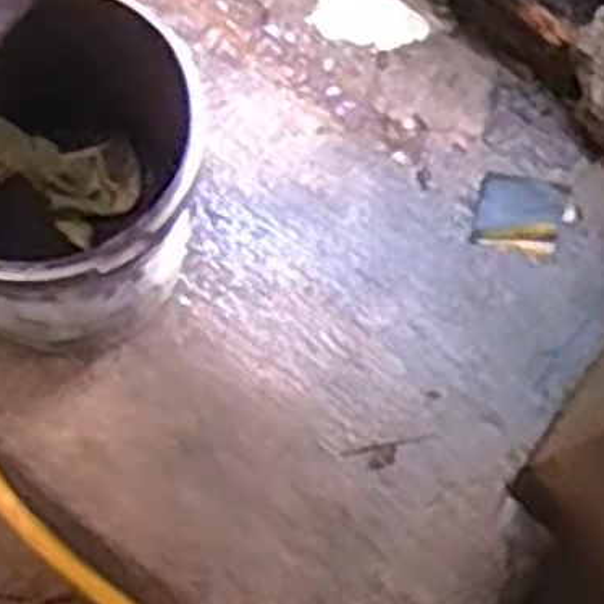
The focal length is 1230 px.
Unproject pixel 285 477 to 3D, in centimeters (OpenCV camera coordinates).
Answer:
(-1.5, 13.8, 100.0)

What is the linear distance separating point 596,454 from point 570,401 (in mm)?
129

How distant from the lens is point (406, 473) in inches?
40.16

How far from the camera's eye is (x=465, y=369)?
1.051m

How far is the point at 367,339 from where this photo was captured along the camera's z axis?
1.048m

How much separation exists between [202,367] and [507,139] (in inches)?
13.51

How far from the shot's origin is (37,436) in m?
1.015

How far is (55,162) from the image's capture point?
974 millimetres

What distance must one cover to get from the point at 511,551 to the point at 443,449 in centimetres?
9.3

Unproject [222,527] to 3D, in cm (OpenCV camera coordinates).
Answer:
(-6.4, 17.5, 97.9)

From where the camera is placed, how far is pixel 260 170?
3.559 feet

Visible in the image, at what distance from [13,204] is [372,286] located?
1.019 feet

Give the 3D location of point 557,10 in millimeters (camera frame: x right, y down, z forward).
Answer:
(217, -248, 1057)

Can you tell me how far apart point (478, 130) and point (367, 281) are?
7.11 inches

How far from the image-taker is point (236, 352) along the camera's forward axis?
103.3cm

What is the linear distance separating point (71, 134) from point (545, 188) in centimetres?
41.5

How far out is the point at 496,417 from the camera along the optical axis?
1.042 m

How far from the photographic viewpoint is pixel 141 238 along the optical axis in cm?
82.4
